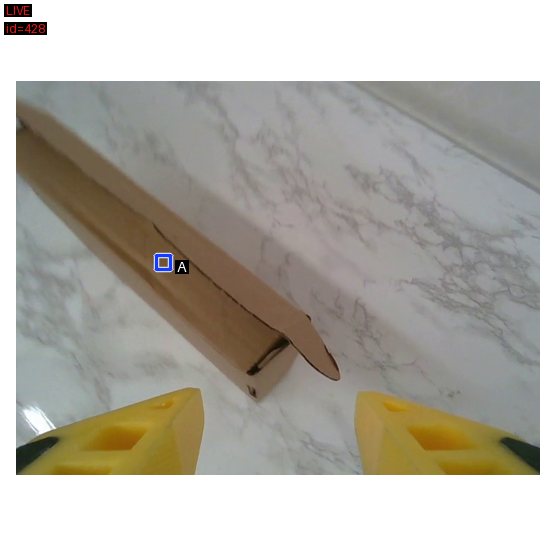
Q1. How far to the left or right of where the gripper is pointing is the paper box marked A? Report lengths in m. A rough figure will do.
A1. 0.07 meters left

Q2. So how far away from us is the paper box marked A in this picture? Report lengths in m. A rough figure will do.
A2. 0.20 meters

